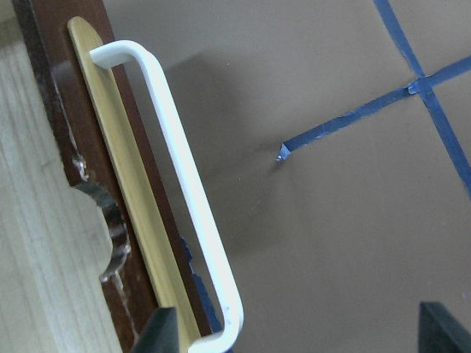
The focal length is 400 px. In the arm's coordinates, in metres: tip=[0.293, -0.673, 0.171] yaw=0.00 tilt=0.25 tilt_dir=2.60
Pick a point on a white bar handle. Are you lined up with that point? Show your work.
White bar handle: pixel (114, 53)
Going straight down, the gripper lands at: (325, 249)
Error right in the picture ≈ -0.092 m
Error up in the picture ≈ 0.121 m
Picture right, in the arm's axes = (cos(yaw), sin(yaw)) = (cos(0.00), sin(0.00)) = (1.000, 0.000)
Picture up, in the arm's axes = (-sin(yaw), cos(yaw)) = (0.000, 1.000)
Move = error right * picture right + error up * picture up = -0.092 * (1.000, 0.000) + 0.121 * (0.000, 1.000) = (-0.092, 0.121) m
Goal = tip + move = (0.293, -0.673) + (-0.092, 0.121) = (0.201, -0.552) m
Distance to move = sqrt((-0.092)^2 + 0.121^2) = 0.152 m
Lined up (within 0.02 m)? 0.152 >= 0.02, so no
